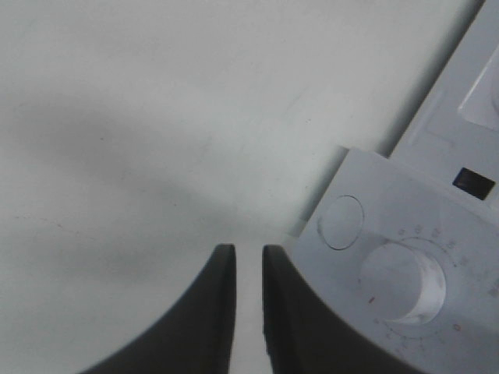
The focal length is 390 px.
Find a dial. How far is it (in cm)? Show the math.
Position in the image: (401, 284)
Opposite edges: (393, 321), (411, 248)
Size in the image = sqrt((411 - 393)^2 + (321 - 248)^2) = 75 px
Actual size: about 3.4 cm
Depth = focal length * actual size / size in the image = 390 * 3.4 / 75 = 17.7 cm
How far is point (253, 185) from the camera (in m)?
0.27
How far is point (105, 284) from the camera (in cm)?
26.0
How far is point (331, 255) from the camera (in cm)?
24.7
